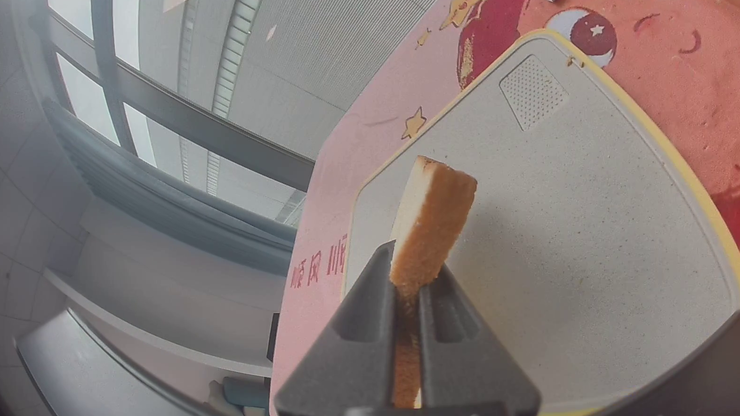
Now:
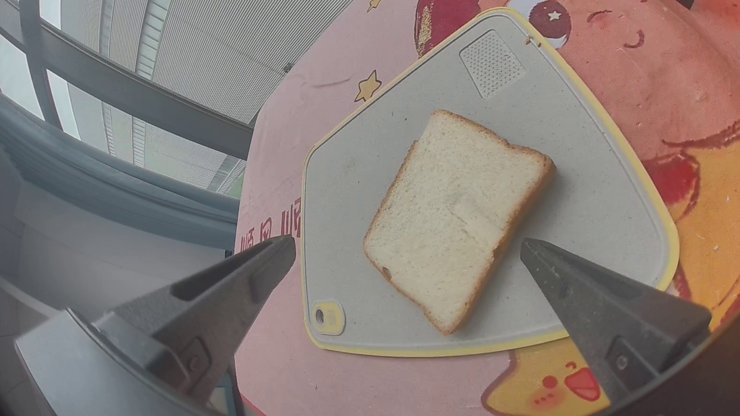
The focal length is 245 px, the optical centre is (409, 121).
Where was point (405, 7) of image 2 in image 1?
[448, 42]
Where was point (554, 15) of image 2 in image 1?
[597, 29]
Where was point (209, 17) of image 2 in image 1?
[278, 62]
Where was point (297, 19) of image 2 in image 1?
[359, 61]
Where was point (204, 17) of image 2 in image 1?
[273, 62]
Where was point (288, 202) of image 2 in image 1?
[337, 236]
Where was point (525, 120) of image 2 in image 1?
[570, 154]
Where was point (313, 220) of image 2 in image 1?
[355, 256]
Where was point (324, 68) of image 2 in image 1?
[377, 107]
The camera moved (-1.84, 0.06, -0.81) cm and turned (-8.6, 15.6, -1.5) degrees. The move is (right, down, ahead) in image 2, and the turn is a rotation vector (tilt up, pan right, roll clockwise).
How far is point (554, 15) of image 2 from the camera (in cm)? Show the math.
Same point in image 1: (597, 29)
Lens distortion: too large to triangulate
Depth by eye ≈ 13.3 cm
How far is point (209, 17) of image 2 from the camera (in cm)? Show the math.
Same point in image 1: (278, 62)
Lens distortion: too large to triangulate
Depth by eye ≈ 68.2 cm
